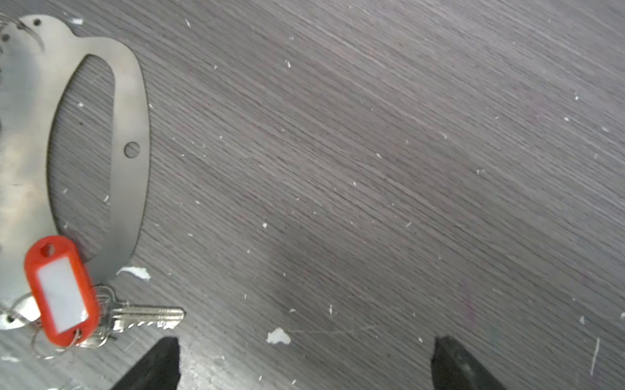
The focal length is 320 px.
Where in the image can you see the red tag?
(61,291)

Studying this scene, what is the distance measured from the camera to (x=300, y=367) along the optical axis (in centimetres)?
15.8

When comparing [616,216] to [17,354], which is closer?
[17,354]

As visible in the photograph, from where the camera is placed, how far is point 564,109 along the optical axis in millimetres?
180

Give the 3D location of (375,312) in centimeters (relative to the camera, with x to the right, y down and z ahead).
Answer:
(3.0, 5.3, 16.2)

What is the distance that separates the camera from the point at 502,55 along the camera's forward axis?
182mm

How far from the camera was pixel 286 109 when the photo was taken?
0.565 feet

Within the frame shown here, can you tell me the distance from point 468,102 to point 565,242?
0.276 feet

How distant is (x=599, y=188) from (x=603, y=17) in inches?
3.93

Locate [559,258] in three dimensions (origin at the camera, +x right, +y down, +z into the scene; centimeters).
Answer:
(12.6, 3.0, 17.0)

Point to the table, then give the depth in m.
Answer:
(417,77), 0.178 m

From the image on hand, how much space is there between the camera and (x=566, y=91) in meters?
0.18

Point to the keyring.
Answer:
(18, 156)

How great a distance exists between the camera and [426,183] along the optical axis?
0.561ft

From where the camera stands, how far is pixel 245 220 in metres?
0.17

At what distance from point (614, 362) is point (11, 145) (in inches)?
12.53

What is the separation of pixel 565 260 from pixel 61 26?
295 millimetres

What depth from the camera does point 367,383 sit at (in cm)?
15.8
